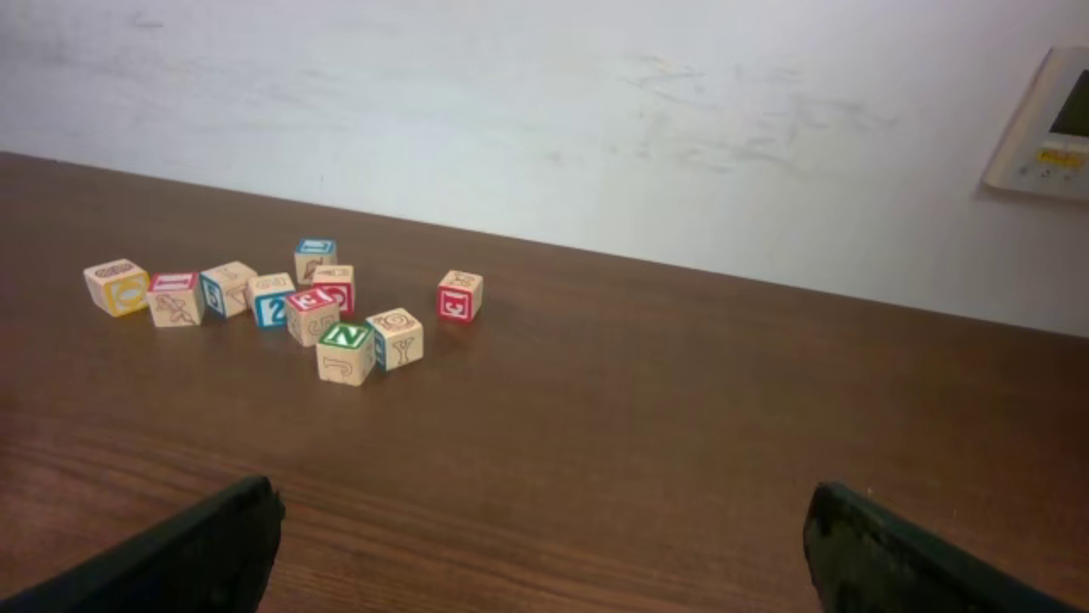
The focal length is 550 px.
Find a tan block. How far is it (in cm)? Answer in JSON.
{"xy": [114, 280], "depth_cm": 40.6}
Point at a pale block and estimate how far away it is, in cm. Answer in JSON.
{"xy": [399, 329], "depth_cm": 39.3}
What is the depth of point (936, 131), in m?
0.53
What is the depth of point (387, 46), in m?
0.56
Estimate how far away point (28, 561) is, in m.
0.25
